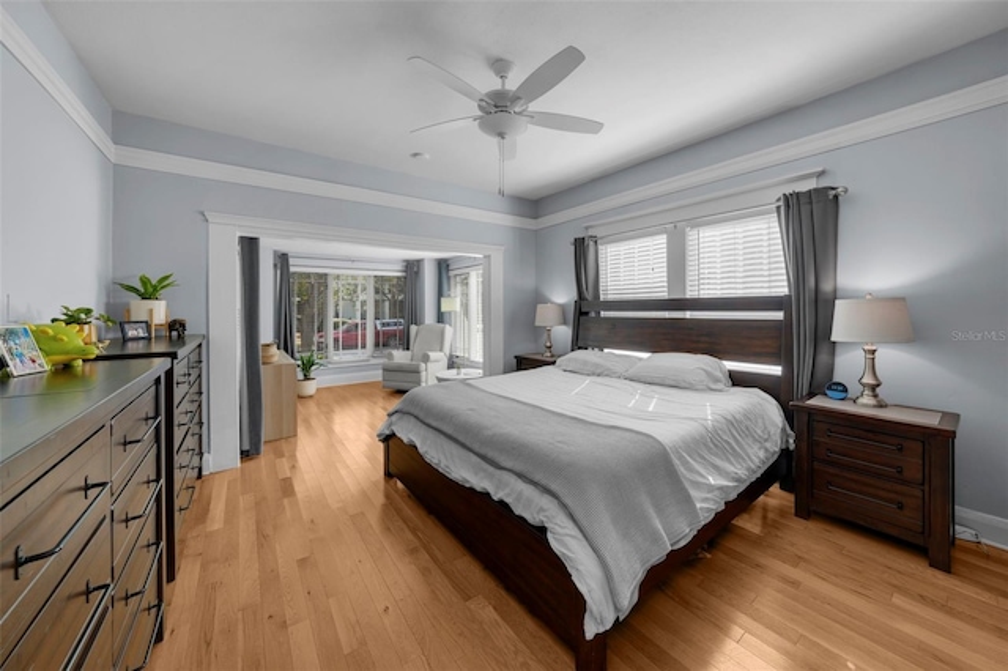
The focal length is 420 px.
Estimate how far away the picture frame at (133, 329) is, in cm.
257.8
